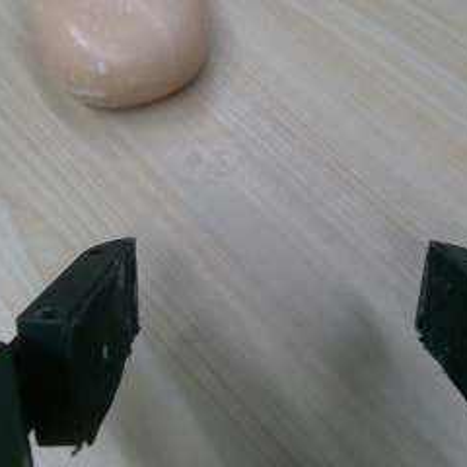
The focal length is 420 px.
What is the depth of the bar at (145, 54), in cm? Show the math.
True size ≈ 5.2 cm
Edge pixels: (37, 54), (207, 54)
Apparent size = 207 − 37 = 170 px
Depth = focal length × true size ÷ apparent size = 420 × 5.2 ÷ 170 = 12.8 cm
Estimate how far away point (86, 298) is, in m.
0.071
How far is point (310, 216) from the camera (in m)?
0.132
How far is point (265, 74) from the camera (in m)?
0.149
